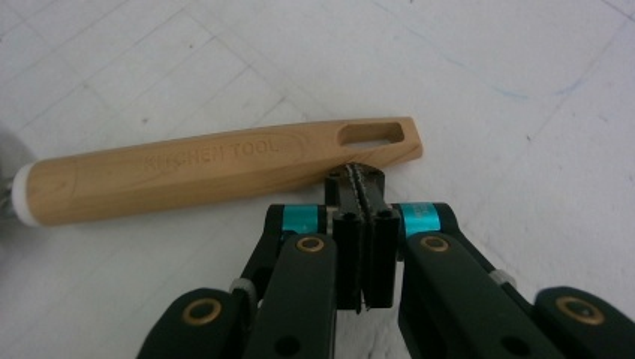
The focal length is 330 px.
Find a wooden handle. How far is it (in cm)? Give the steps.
Pixel: (175, 174)
Opposite edges: (24, 197), (418, 136)
Size in pixels = sqrt((418 - 24)**2 + (197 - 136)**2) = 399 px
Real size ~ 12.4 cm
Distance from the camera = focal length * real size / size in pixels = 330 * 12.4 / 399 = 10.3 cm
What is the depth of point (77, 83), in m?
0.121
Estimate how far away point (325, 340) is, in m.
0.046
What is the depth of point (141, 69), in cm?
12.4
